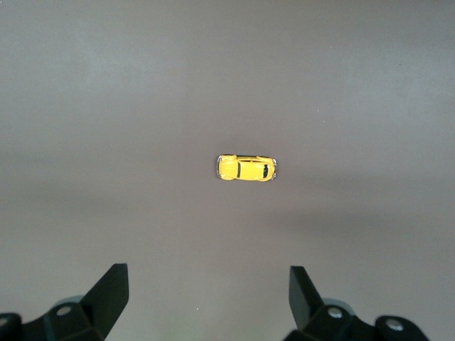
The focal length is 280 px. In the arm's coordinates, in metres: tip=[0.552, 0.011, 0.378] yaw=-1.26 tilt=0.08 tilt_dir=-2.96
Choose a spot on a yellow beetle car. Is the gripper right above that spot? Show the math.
Yellow beetle car: pixel (232, 167)
Going straight down, the gripper lands at: (223, 166)
Error right in the picture ≈ 0.016 m
Error up in the picture ≈ -0.001 m
Picture right, in the arm's axes = (cos(yaw), sin(yaw)) = (cos(-1.26), sin(-1.26)) = (0.306, -0.952)
Picture up, in the arm's axes = (-sin(yaw), cos(yaw)) = (0.952, 0.306)
Move = error right × picture right + error up × picture up = 0.016 × (0.306, -0.952) + (-0.001) × (0.952, 0.306) = (0.004, -0.016) m
New position = tip + move = (0.552, 0.011) + (0.004, -0.016) = (0.556, -0.005) m
Distance to move = √(0.004² + (-0.016)²) = 0.016 m
Lined up (within 0.02 m)? 0.016 < 0.02, so yes
